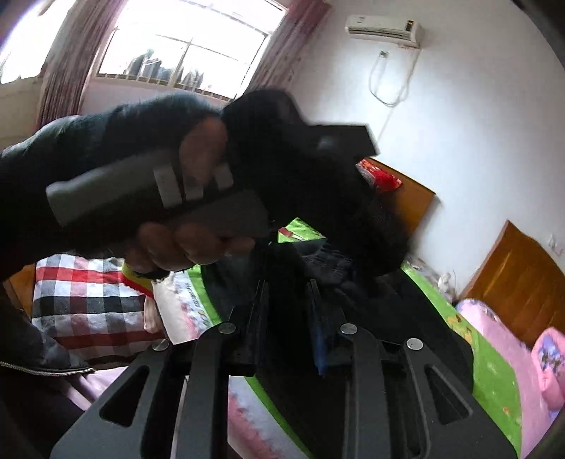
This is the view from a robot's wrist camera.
Is point (113, 314) nearer the camera than point (272, 365) is? Yes or no? -> No.
does the camera sit more than 29 centimetres from point (275, 368)
Yes or no? -> No.
What's the as-the-crow-flies distance from point (353, 120) to point (345, 281)? Measure in cm. No need to be exact. Spell it out. -> One hundred ninety-eight centimetres.
Depth-wise, point (225, 96) or point (345, 281): which comes first? -> Point (345, 281).
For this image, determine the depth of point (387, 144). Measure in cm. No need to be exact. Spell it out. -> One hundred fifty-seven centimetres.
How far is point (387, 144) located from point (275, 368)? Measure in cm. No need to be exact. Spell it out. -> One hundred eighty-eight centimetres.
Say the depth of point (353, 120). Measure in cm. No need to be exact. Spell it out. -> One hundred seventy-seven centimetres.
